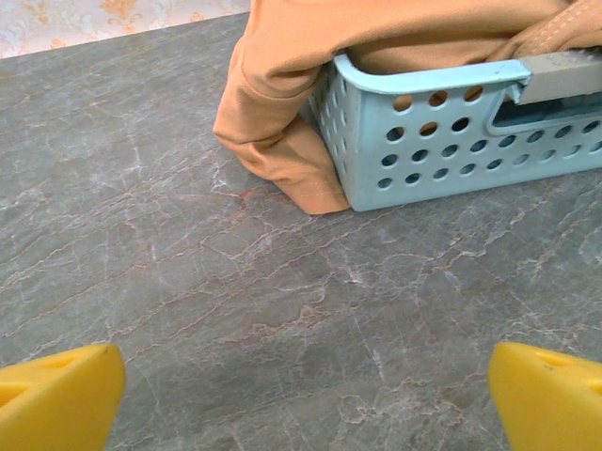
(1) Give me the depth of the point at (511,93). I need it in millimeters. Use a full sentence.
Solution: From the viewpoint of this photo, the point at (511,93) is 141 mm away.
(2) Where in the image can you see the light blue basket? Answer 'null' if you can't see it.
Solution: (442,160)
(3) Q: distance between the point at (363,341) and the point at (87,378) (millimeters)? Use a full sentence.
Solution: The Euclidean distance from the point at (363,341) to the point at (87,378) measures 109 mm.
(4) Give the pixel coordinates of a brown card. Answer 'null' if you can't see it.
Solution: null
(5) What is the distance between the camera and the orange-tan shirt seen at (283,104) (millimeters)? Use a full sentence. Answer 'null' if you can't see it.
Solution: The camera's distance to the orange-tan shirt seen at (283,104) comes out to 168 mm.
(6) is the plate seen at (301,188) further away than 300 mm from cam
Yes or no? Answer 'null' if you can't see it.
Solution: null
